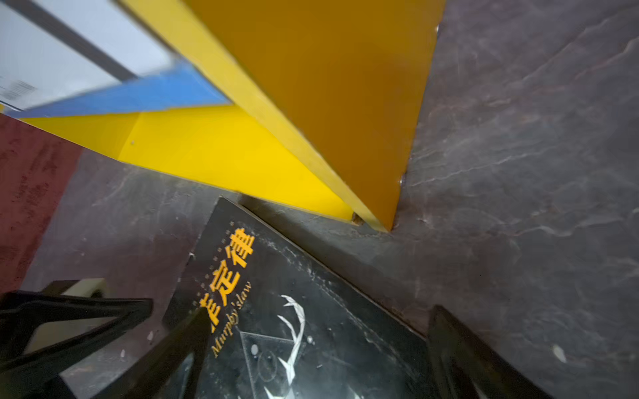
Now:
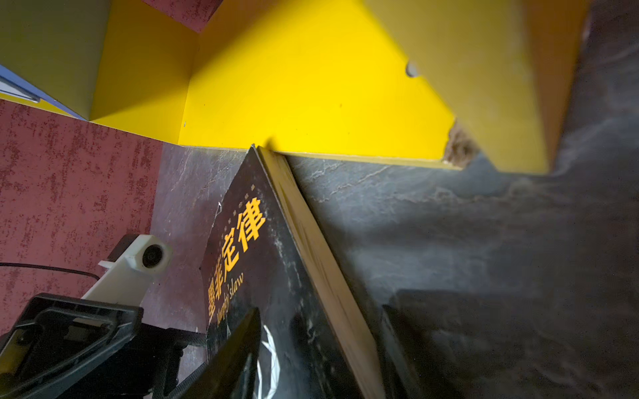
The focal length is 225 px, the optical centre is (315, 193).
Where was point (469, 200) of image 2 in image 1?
[372, 236]
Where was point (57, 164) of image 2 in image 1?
out of view
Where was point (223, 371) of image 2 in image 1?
on the gripper
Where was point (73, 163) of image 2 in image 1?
out of view
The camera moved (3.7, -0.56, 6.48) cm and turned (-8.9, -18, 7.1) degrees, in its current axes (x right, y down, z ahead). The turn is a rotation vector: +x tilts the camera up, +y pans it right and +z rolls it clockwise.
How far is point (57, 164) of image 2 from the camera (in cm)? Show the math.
In image 1: out of view, so can't triangulate
Depth by eye ≈ 55.1 cm
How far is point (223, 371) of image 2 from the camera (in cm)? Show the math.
In image 1: it moves with the camera, so can't triangulate
Depth by eye ≈ 6.2 cm
